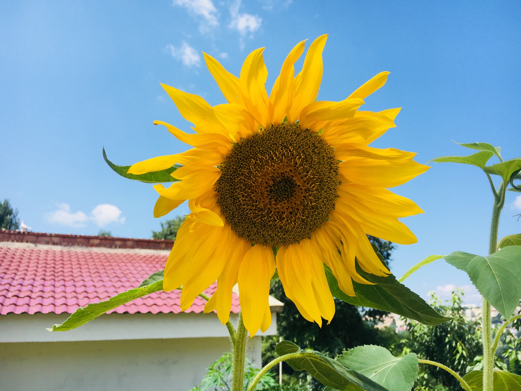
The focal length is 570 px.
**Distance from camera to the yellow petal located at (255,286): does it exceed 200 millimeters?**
Yes

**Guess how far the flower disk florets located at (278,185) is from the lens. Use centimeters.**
About 52.3 centimeters

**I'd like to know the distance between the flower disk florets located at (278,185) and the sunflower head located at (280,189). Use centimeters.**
About 0.5 centimeters

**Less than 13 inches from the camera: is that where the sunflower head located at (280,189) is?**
No

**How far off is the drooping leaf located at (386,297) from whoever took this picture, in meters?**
About 0.488 meters

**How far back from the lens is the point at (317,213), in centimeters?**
About 53.3 centimeters

